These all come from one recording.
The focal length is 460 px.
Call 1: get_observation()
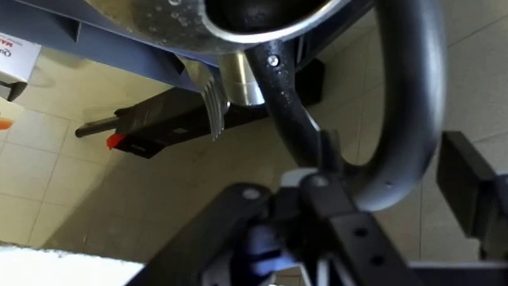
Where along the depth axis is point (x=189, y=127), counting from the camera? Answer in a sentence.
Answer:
The camera is 83.8 cm from point (x=189, y=127).
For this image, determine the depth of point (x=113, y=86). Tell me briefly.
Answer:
Depth: 90.8 cm.
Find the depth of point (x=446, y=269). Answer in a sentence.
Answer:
It's roughly 9.3 cm from the lens.
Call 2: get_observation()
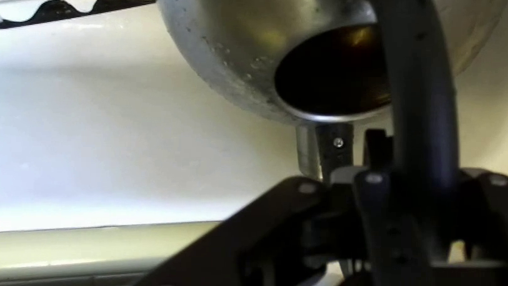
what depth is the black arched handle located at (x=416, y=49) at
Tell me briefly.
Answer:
About 11.2 cm from the camera.
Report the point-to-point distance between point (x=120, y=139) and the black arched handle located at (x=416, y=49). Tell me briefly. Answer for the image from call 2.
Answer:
Just about 24.4 cm.
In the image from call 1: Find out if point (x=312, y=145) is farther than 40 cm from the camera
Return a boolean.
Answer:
false
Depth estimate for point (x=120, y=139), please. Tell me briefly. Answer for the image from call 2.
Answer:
Looks like 31.7 cm.
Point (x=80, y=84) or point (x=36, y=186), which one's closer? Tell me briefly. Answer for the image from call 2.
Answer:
Looks like point (x=36, y=186).
